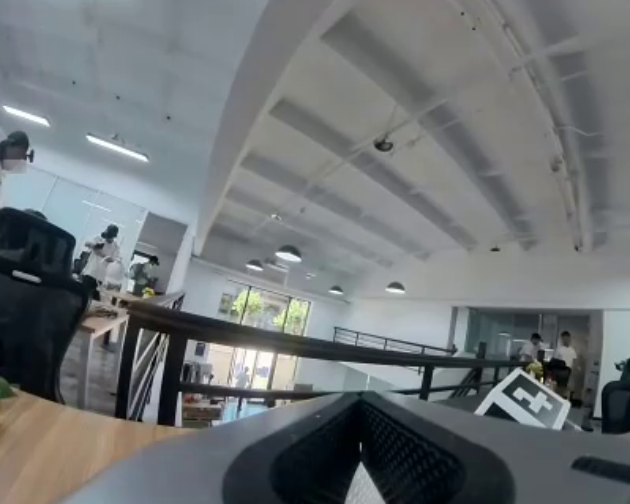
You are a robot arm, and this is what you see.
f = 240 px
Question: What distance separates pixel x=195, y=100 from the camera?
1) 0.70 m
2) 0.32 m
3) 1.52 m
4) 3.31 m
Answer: 4

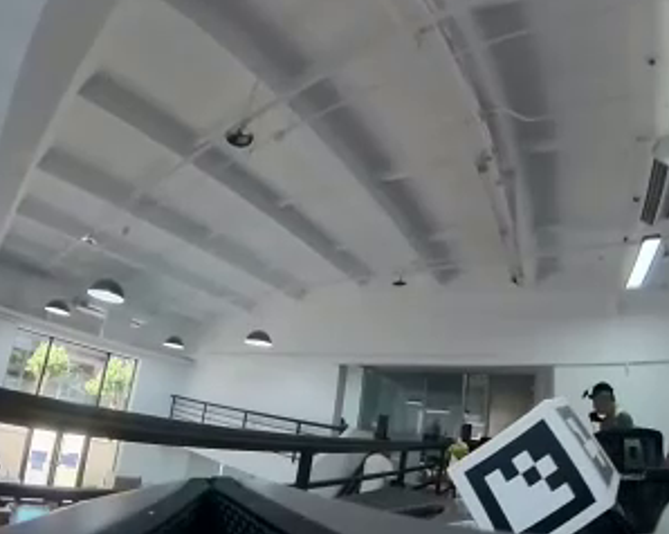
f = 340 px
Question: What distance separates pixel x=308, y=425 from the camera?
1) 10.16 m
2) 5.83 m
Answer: 2

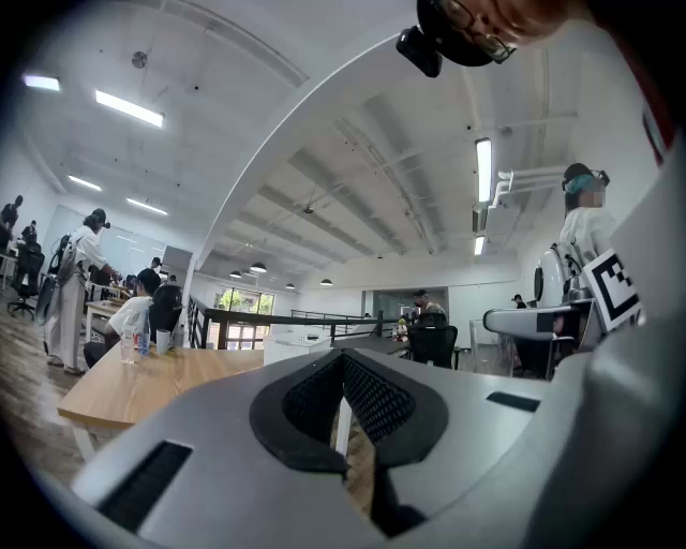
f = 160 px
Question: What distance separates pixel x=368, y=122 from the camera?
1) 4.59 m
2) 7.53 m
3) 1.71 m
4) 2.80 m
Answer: 3

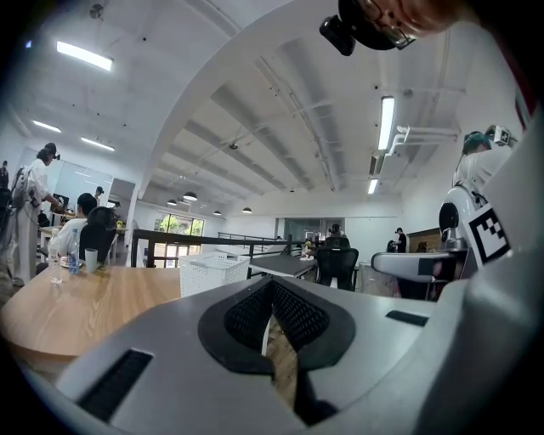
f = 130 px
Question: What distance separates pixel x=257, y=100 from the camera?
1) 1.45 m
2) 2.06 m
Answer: 2

